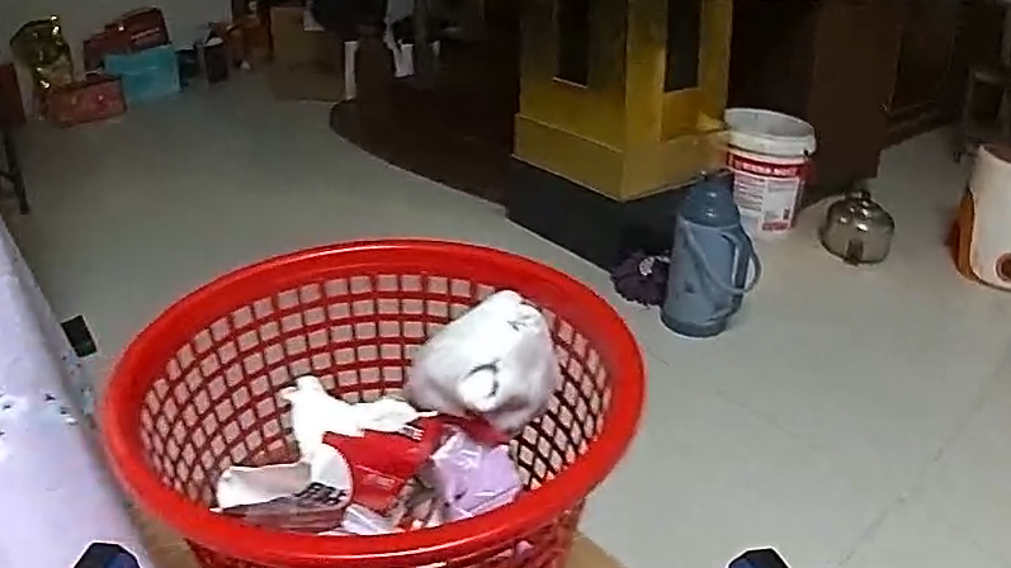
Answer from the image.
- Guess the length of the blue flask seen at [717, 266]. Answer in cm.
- About 39.1 cm, I think.
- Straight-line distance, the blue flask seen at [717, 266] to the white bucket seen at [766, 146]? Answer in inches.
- It comes to 25.6 in.
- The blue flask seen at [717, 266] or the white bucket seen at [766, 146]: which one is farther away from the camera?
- The farther one is the white bucket.
